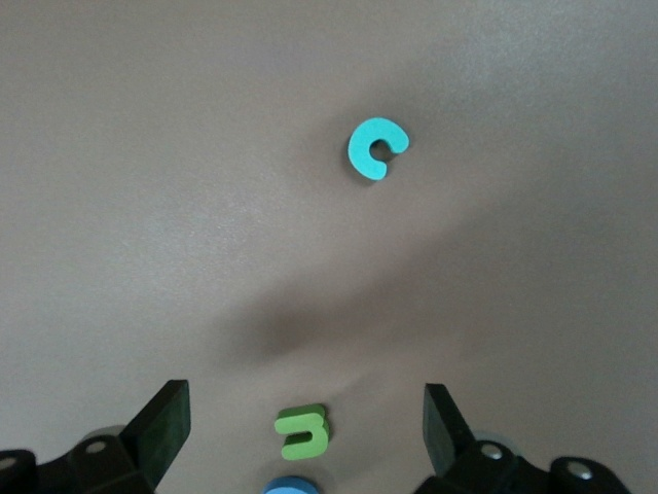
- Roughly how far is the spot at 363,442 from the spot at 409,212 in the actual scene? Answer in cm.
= 11.5
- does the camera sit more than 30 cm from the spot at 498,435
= no
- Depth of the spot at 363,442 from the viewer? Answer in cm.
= 19.8
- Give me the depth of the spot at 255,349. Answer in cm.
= 19.2
